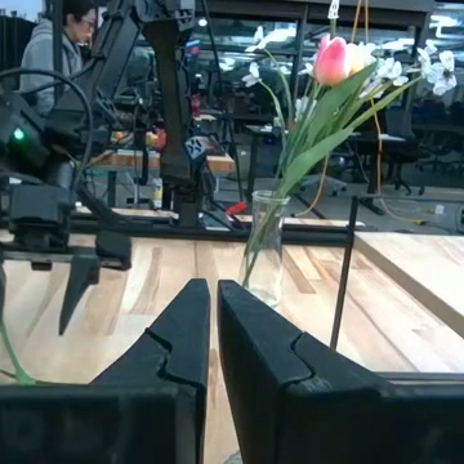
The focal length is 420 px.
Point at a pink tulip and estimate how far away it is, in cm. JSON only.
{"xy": [331, 70], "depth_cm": 39.9}
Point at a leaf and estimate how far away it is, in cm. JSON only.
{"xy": [306, 160], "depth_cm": 46.1}
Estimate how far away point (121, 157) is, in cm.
173.3
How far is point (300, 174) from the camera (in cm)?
47.4
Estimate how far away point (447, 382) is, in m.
0.409
